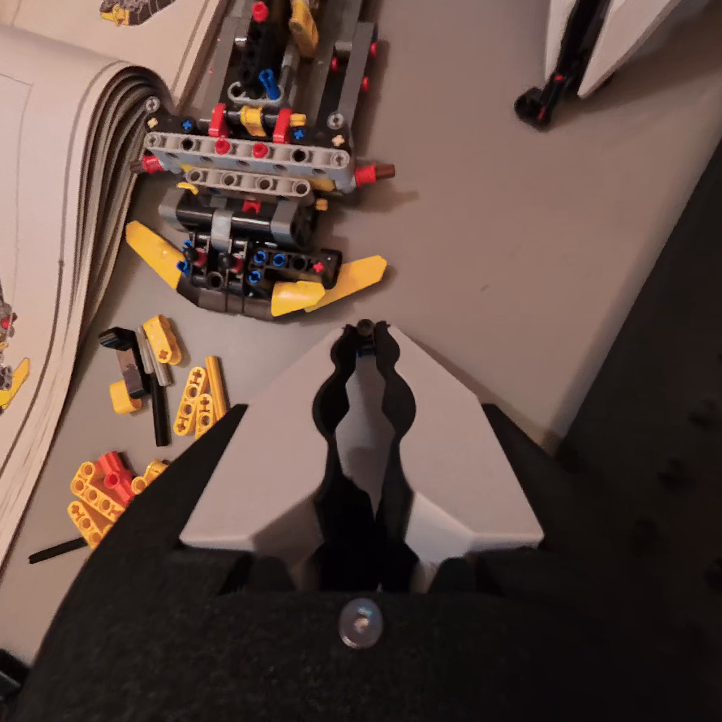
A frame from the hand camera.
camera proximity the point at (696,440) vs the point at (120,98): the point at (696,440)
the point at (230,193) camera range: 15.5 cm
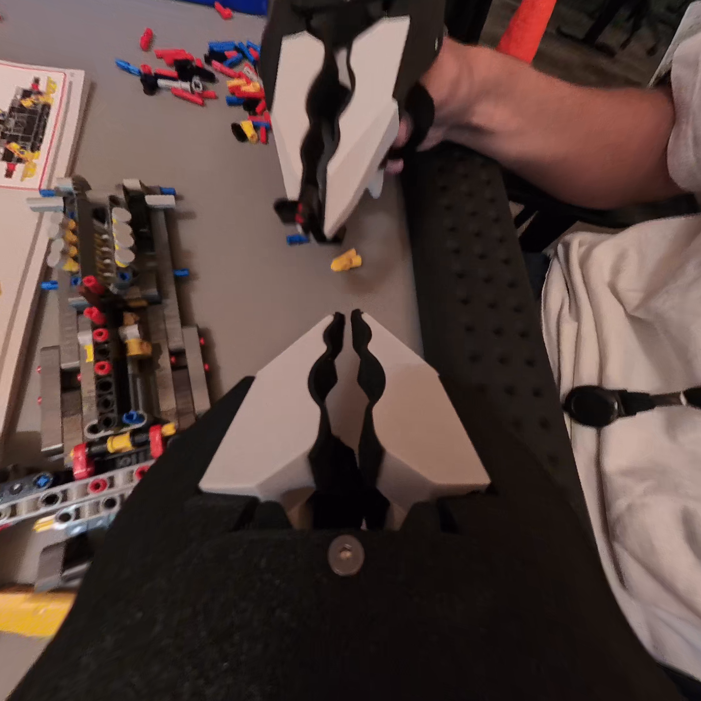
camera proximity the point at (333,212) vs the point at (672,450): the point at (333,212)
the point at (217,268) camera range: 19.5 cm
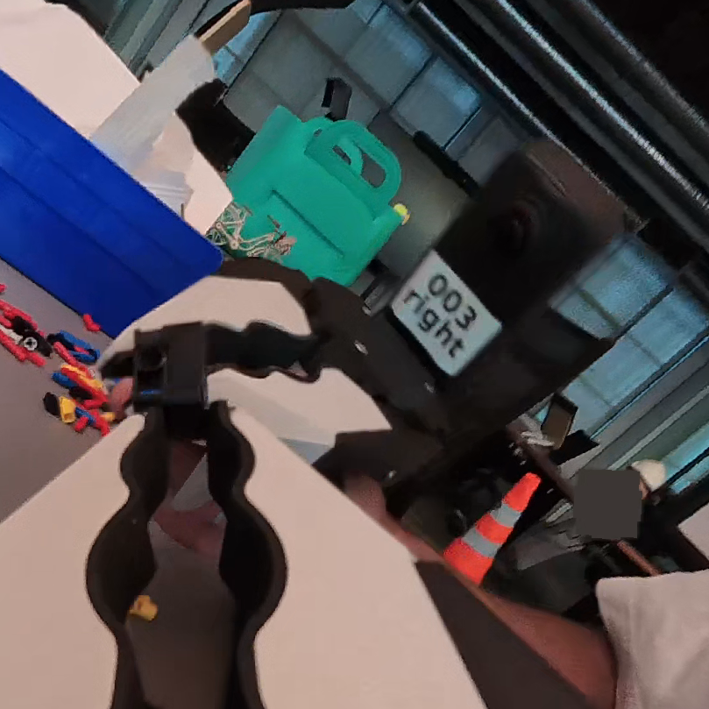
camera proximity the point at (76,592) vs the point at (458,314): the point at (76,592)
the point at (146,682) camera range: 23.7 cm
